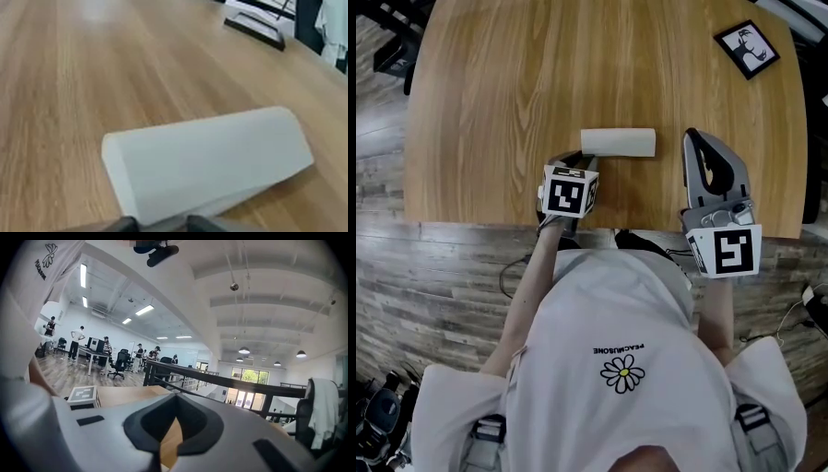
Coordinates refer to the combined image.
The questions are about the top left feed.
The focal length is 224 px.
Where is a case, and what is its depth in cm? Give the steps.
Pixel: (210, 156)
Opposite edges: (190, 122), (228, 209)
Apparent size = √((228 - 190)² + (209 - 122)²) = 95 px
True size ≈ 6.0 cm
Depth = focal length · true size / apparent size = 224 · 6.0 / 95 = 14.1 cm
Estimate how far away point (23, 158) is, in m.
0.127
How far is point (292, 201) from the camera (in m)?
0.150
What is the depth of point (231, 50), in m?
0.370
